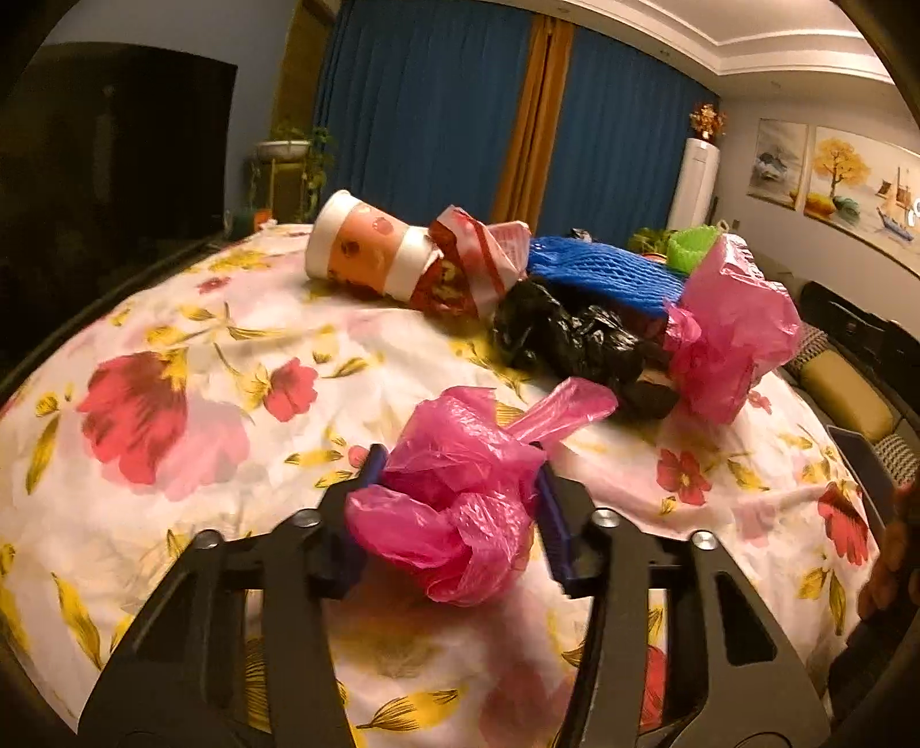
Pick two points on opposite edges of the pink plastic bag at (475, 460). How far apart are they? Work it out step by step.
Actual span ≈ 4.4 cm
Endpoints: (413, 413), (533, 504)
Apparent span = √((533 - 413)² + (504 - 413)²) = 151 px
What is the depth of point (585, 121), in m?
2.306
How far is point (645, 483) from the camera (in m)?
0.153
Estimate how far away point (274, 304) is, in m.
0.220
